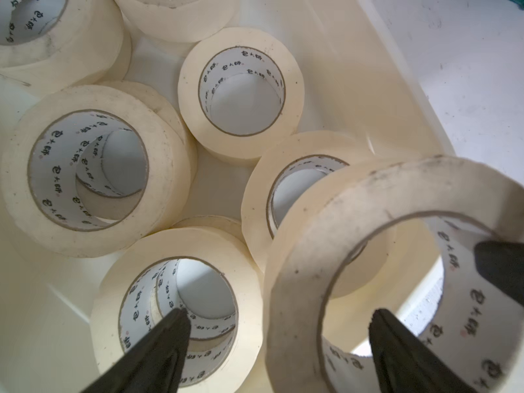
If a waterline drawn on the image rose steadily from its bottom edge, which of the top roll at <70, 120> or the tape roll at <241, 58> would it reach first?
the top roll
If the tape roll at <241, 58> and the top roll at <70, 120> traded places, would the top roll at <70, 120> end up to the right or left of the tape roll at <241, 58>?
right
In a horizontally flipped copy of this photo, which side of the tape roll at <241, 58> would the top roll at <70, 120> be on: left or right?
right
